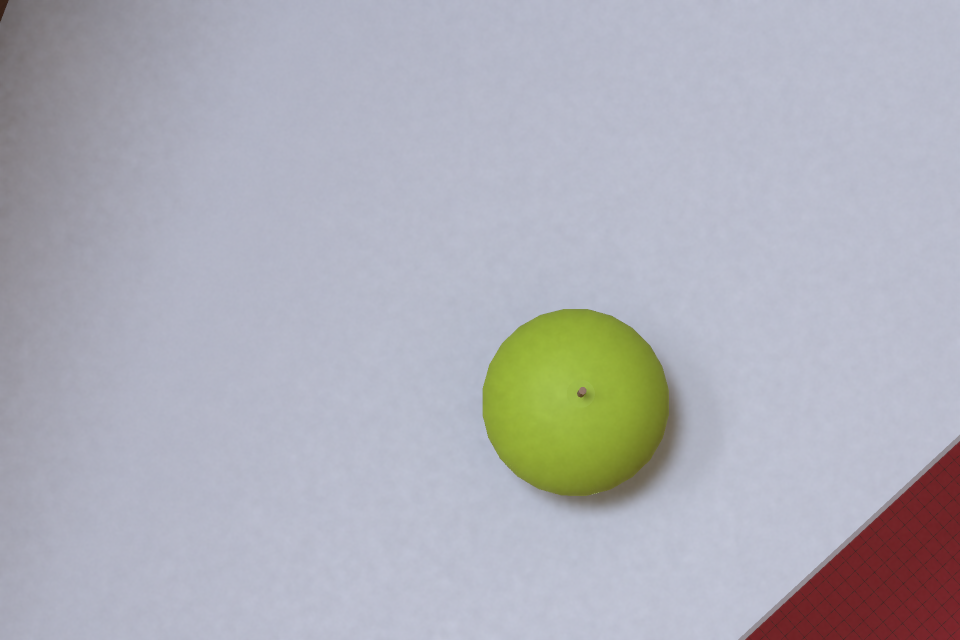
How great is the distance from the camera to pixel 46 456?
0.633 metres

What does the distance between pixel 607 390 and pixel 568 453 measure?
0.025 metres

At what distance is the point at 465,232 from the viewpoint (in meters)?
0.647

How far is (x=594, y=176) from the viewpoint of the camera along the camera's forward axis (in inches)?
25.60

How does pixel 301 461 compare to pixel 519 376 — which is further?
pixel 301 461

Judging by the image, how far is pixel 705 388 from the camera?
639mm

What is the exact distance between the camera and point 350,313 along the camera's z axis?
642mm

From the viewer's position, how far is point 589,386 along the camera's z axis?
57.7 cm

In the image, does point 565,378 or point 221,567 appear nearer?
point 565,378

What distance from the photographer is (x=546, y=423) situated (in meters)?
0.578

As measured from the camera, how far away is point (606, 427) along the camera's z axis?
1.894 feet

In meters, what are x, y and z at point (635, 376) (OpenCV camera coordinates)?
(0.053, 0.019, 0.583)

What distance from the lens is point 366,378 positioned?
63.8 centimetres

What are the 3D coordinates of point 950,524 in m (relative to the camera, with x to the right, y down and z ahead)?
(0.414, 0.180, 1.502)

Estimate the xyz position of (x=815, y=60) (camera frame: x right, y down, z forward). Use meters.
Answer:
(0.129, -0.100, 0.657)

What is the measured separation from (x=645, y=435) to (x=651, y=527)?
2.33 inches

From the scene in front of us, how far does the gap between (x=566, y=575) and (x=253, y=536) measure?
4.58 inches

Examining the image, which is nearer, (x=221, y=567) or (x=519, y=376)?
(x=519, y=376)

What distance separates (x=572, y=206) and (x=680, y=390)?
81 millimetres

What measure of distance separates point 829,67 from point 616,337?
15.2cm

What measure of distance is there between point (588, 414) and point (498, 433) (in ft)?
0.113
